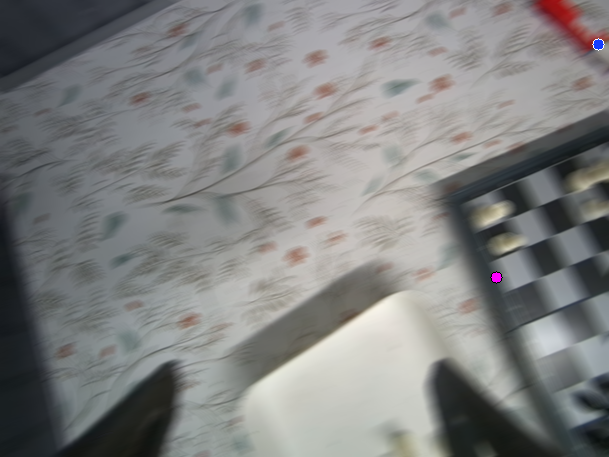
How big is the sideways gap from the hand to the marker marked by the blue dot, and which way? right by 11.9 in
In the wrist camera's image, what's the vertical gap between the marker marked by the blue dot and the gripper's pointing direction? up by 5.0 in
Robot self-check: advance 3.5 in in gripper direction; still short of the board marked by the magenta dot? yep
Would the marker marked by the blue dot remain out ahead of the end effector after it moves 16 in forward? nope
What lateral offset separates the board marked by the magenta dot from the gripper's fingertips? right by 6.9 in
